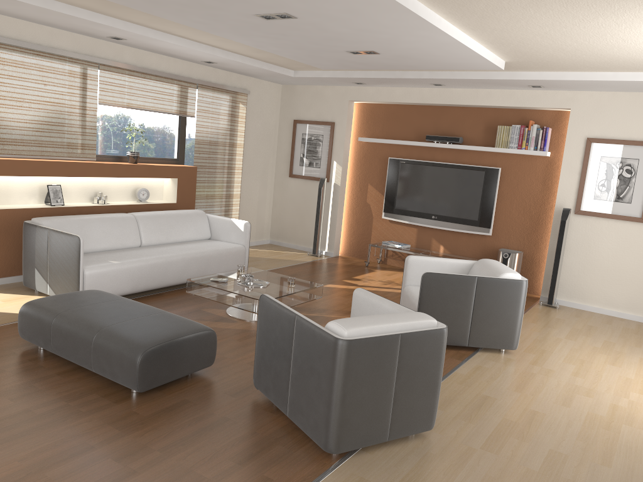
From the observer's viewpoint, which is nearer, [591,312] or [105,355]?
[105,355]

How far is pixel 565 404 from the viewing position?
3.82 meters

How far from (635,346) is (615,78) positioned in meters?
2.62

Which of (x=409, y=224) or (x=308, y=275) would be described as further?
(x=409, y=224)

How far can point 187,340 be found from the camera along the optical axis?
3529mm

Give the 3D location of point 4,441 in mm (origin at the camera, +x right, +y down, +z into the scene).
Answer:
(-1569, 992, 2753)

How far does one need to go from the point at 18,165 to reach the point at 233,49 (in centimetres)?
257

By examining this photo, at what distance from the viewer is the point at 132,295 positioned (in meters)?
5.41

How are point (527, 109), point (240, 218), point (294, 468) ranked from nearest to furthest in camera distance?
point (294, 468) < point (527, 109) < point (240, 218)

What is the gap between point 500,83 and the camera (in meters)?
6.38

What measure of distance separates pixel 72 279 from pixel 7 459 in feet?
7.81

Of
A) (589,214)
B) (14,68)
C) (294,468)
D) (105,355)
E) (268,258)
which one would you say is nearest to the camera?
(294,468)

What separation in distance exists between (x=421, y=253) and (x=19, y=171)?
479 centimetres

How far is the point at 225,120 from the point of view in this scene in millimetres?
7727

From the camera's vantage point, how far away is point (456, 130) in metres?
7.48

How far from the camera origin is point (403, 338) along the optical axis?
2.92m

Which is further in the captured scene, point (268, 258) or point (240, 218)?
point (240, 218)

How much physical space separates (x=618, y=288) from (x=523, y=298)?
243cm

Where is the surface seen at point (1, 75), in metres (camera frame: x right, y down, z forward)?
(-2.97, -1.53, 5.16)

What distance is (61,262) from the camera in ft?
15.9

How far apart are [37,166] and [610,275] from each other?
629 cm

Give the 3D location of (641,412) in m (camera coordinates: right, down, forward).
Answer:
(2.19, 1.17, 3.81)

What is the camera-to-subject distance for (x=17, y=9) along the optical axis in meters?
4.77
